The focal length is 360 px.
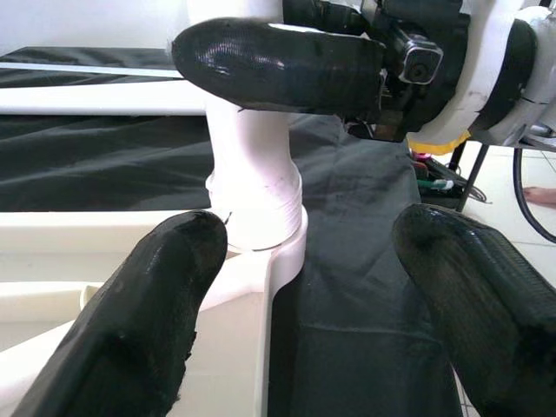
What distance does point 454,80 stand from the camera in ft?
0.41

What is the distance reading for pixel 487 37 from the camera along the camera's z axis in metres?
0.12

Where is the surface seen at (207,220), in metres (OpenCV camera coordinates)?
(-0.021, 0.004, 0.094)

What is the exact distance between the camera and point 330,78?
115 mm

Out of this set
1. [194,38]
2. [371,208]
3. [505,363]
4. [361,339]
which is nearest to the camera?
[505,363]

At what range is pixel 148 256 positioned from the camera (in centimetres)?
7.0

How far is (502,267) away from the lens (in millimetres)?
65

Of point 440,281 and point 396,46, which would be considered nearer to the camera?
point 440,281

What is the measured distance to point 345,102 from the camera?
0.12 meters

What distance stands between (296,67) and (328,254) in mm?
185

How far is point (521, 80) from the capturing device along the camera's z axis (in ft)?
0.44

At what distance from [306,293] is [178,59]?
0.586 ft

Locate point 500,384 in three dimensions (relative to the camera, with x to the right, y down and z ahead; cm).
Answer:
(3.8, 3.2, 6.2)

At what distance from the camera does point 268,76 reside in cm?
10.9

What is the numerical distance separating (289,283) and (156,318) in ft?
0.64

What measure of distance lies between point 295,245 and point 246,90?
0.460 ft

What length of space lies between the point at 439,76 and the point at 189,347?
11.8cm

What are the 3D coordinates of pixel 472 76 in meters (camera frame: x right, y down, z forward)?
(0.065, -0.045, 0.122)

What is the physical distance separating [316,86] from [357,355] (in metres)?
0.17

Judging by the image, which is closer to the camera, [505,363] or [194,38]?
[505,363]

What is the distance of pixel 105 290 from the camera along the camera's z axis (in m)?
0.06

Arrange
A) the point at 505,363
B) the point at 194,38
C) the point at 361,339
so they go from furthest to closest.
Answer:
the point at 361,339 → the point at 194,38 → the point at 505,363

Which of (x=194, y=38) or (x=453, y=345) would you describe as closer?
(x=453, y=345)
